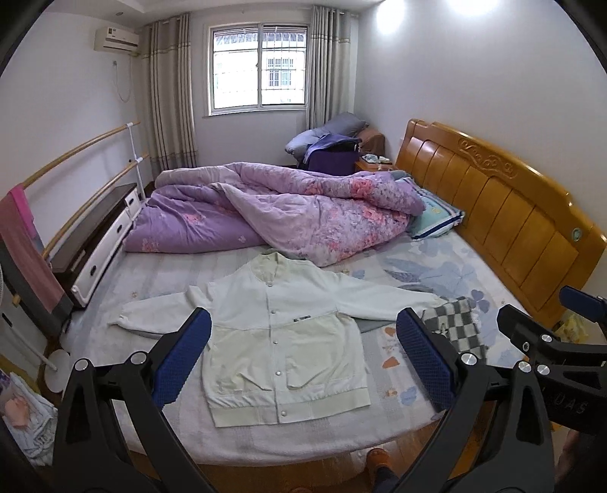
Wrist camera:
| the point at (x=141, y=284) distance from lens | 33 inches |
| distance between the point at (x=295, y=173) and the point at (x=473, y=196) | 44 inches |
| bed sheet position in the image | (x=171, y=273) |
